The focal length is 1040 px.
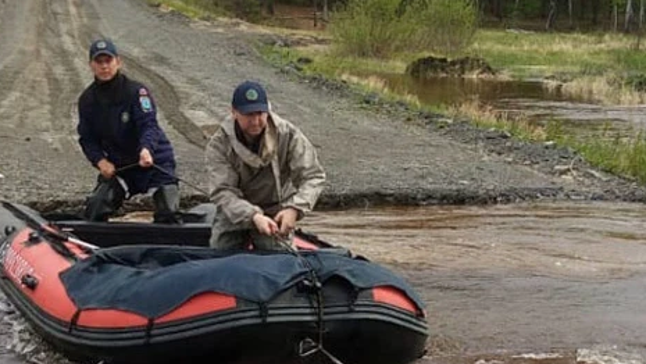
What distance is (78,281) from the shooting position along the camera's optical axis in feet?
19.6

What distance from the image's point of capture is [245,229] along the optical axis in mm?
6432

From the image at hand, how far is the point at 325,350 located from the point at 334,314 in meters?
0.21

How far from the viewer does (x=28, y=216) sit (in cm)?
780

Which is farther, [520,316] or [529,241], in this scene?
[529,241]

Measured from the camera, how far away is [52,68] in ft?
67.2

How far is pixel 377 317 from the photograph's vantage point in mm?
5404

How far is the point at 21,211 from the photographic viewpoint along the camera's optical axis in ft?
26.1

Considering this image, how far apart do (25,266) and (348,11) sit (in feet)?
87.0

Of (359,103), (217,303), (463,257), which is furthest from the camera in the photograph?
(359,103)

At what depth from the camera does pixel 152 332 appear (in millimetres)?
5330

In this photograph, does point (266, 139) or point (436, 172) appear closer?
point (266, 139)

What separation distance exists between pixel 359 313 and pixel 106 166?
9.72 ft

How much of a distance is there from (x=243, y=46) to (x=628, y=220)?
2000 centimetres

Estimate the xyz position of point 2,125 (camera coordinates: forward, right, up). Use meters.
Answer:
(14.05, -4.25, 0.75)

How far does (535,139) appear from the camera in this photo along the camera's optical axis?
16206 mm

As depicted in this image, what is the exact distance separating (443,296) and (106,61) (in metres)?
3.00

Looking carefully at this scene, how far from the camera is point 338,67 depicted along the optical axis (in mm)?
27286

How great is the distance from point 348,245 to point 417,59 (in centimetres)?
2245

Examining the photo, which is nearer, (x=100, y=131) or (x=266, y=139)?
(x=266, y=139)

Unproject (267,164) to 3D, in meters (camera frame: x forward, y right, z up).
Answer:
(6.17, -0.33, 0.10)

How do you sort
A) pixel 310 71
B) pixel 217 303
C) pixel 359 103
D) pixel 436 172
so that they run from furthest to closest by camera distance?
1. pixel 310 71
2. pixel 359 103
3. pixel 436 172
4. pixel 217 303

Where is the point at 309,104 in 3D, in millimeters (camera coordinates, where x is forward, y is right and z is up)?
(18369, -242, 1360)
